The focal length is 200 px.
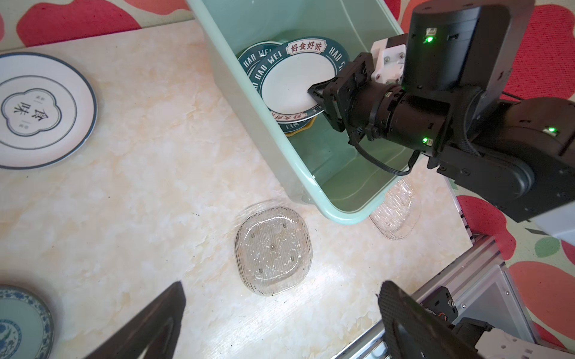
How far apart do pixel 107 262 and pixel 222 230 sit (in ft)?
0.604

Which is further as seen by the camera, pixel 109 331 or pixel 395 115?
pixel 109 331

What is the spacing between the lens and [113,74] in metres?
0.370

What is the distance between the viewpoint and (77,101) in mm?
343

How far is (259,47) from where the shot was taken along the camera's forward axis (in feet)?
1.298

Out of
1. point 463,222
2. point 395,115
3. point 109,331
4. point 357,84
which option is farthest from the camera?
point 463,222

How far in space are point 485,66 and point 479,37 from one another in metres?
0.019

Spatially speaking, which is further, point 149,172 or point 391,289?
point 149,172

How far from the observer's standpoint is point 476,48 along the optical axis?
0.139 m

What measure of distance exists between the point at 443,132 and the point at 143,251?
1.446 ft

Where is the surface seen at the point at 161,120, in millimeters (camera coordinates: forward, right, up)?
(378, -229, 97)

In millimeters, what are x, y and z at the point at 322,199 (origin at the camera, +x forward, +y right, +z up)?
(231, 46, -25)

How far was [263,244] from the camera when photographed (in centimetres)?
39.2

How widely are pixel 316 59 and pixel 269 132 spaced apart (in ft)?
0.698

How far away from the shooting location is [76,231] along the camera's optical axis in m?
0.324

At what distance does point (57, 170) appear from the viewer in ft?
1.080

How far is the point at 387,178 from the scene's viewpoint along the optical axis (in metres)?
0.269

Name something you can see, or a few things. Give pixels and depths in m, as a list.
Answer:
- lettered plate [292, 90]: 0.356 m
- mint bin [342, 218]: 0.233 m
